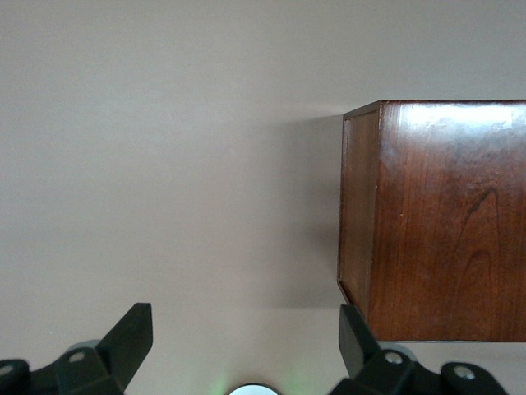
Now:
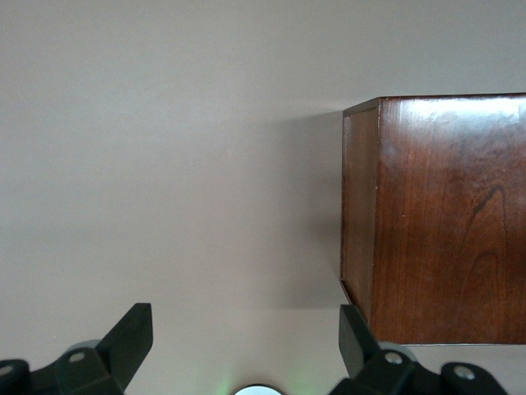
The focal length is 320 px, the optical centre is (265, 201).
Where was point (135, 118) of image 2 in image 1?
[139, 116]
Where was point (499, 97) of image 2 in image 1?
[493, 103]
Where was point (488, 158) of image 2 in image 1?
[483, 161]
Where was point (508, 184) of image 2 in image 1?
[501, 187]
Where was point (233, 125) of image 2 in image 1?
[236, 126]
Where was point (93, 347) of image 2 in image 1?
on the gripper
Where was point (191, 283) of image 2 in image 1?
[190, 281]
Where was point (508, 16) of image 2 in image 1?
[501, 30]
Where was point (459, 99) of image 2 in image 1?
[455, 104]
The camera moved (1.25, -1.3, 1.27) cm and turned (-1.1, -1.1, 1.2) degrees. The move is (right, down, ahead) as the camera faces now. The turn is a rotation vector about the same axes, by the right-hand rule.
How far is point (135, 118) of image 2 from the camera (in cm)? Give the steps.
Same point in image 1: (139, 116)
Lens distortion: small
With the camera's turn undone = (139, 116) rotated by (1.1, 1.1, -1.2) degrees = (144, 113)
Disparity in x = 144 - 135 = 9 px, too small to triangulate
Depth ≈ 61.2 cm
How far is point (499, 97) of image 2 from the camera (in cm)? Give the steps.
Same point in image 1: (493, 103)
Lens distortion: small
With the camera's turn undone = (493, 103) rotated by (1.1, 1.1, -1.2) degrees = (502, 90)
Disparity in y = 90 - 97 = -7 px, too small to triangulate
Depth ≈ 38.8 cm
